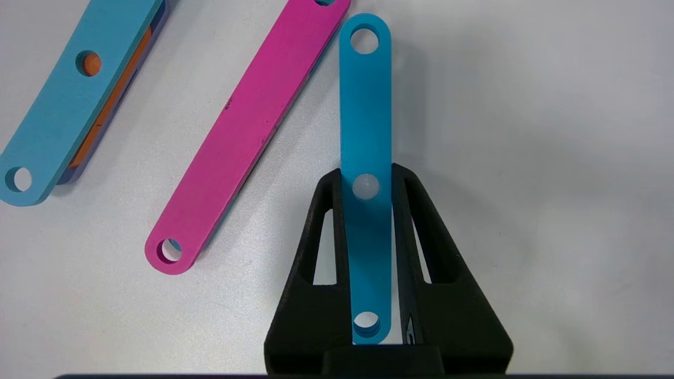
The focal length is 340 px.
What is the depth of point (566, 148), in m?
0.14
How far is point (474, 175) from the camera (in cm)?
14.0
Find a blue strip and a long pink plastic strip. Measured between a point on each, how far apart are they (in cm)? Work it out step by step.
Blue strip: pixel (55, 127), depth ≈ 12.6 cm
Long pink plastic strip: pixel (296, 42), depth ≈ 12.5 cm
Difference in the image plane ≈ 9.4 cm
Depth difference = 12.6 - 12.5 = 0.1 cm
Total distance = sqrt(difference in the image plane^2 + depth difference^2) = sqrt(9.4^2 + 0.1^2) = 9.4 cm
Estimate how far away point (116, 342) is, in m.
0.14
